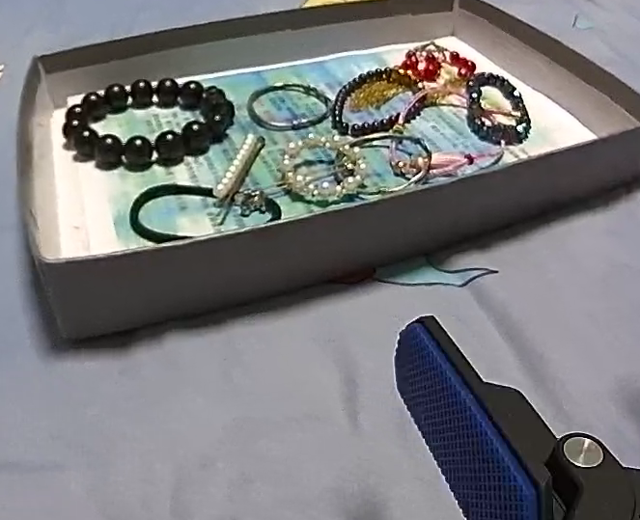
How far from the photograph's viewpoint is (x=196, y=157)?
277mm

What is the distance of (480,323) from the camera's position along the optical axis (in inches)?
8.09

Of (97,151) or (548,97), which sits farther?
(548,97)

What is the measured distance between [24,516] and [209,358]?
0.254 feet

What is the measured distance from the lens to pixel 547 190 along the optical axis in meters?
0.242

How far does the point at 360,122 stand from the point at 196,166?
0.094 m

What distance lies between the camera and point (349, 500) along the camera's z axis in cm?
15.6

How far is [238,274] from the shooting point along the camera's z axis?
0.643 feet

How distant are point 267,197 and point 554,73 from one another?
0.201m

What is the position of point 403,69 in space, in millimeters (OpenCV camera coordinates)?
(55, -114, 353)

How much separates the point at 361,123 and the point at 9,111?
203 millimetres

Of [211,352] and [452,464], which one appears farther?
[211,352]

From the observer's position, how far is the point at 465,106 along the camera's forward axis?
32.9 centimetres

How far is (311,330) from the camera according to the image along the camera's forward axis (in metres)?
0.201

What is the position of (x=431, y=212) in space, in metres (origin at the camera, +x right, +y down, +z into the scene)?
(0.041, -0.016, 0.216)

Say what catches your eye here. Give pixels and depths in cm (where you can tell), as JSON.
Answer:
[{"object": "black bead bracelet", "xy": [149, 124]}, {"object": "dark hair tie", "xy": [196, 216]}, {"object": "pearl ring bracelet", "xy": [321, 169]}, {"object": "shallow grey tray", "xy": [355, 260], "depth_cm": 21.6}]

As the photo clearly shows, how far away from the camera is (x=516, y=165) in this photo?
0.222m

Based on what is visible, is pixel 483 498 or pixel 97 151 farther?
pixel 97 151
